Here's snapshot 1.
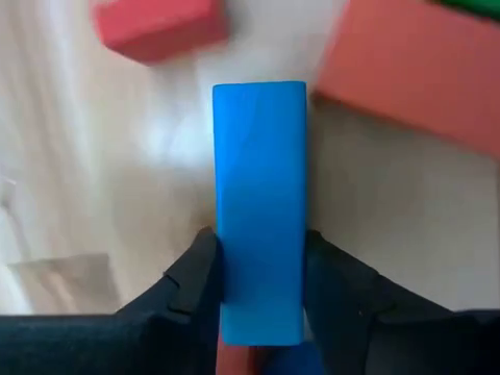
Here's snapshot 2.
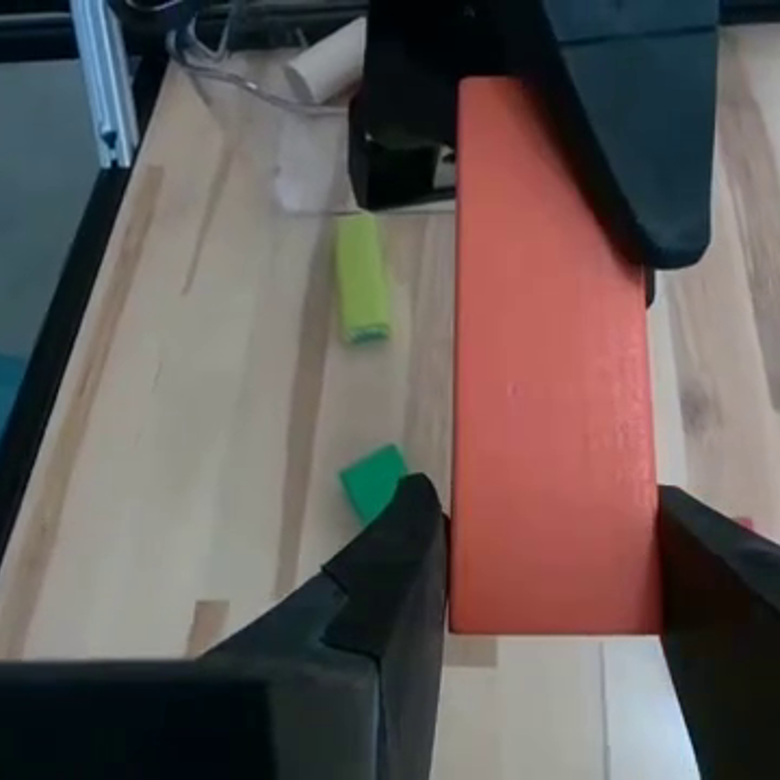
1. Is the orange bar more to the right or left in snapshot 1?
right
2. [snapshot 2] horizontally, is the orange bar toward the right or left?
right
